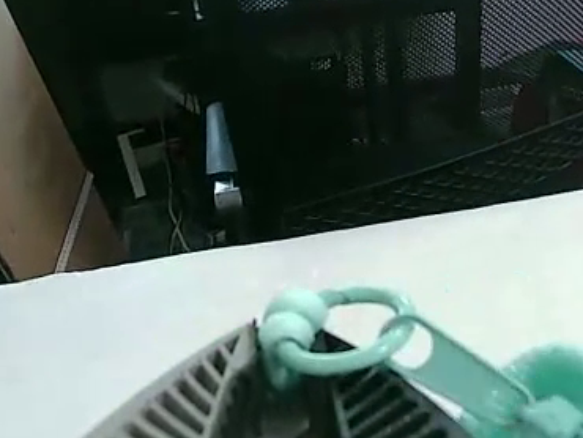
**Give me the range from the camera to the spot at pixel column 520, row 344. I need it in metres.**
Around 0.344 m.

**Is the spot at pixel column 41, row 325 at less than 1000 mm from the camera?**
yes

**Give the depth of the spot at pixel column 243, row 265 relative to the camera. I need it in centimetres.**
43.7 cm from the camera.

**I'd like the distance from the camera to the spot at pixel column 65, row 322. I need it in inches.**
It's 16.9 in away.

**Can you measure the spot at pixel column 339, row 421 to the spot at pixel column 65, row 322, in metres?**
I'd say 0.355 m.

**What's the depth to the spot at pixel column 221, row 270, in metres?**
I'd estimate 0.438 m.

